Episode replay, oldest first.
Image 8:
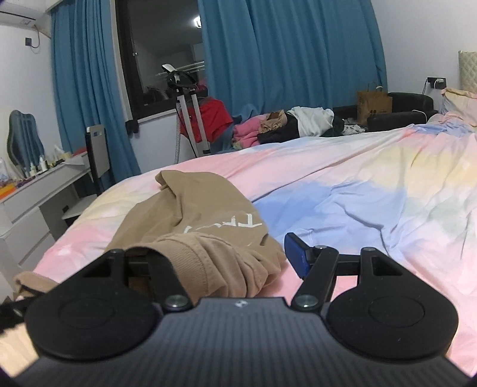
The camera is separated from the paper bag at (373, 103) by 1391 mm.
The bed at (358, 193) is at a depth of 400 mm.
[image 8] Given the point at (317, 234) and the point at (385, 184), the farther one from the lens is the point at (385, 184).
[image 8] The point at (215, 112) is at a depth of 1342 mm.
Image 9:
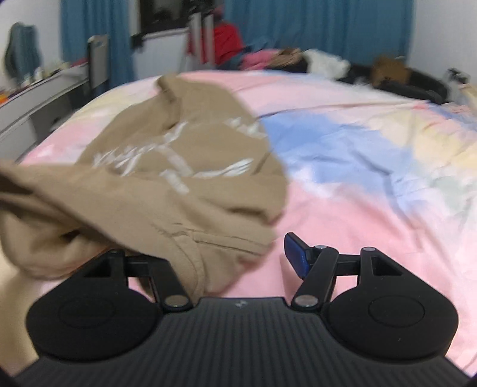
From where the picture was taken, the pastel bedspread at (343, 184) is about 265 mm away.
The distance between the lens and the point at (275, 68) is 1186 mm.
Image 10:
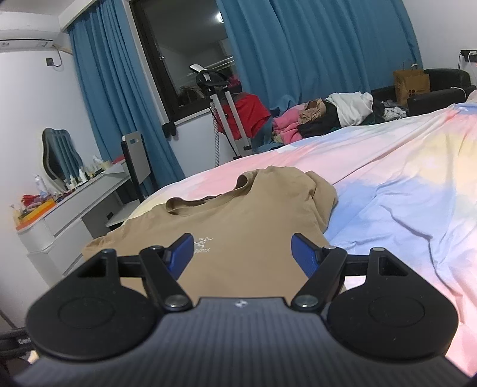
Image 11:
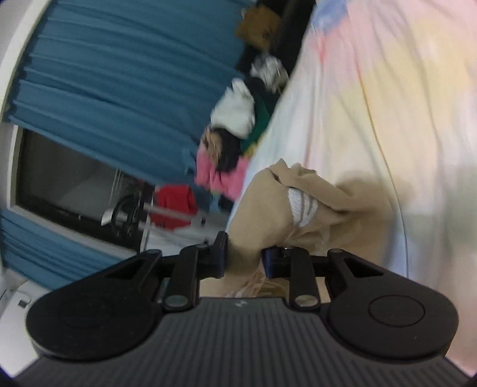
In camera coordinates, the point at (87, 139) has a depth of 1250 mm.
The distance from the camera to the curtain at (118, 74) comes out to 1208 mm.
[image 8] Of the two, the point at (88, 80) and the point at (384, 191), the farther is the point at (88, 80).
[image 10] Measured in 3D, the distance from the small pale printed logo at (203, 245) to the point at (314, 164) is 313 mm.
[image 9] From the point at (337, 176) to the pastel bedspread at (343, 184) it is 19 mm.
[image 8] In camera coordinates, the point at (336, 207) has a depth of 377 mm.
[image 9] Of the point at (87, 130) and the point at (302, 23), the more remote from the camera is the point at (302, 23).
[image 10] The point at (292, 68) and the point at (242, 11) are 579 mm apart.
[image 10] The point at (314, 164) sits 508 mm from the camera.
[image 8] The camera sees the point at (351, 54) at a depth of 1466 mm.
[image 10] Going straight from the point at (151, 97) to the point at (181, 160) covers 612 mm.
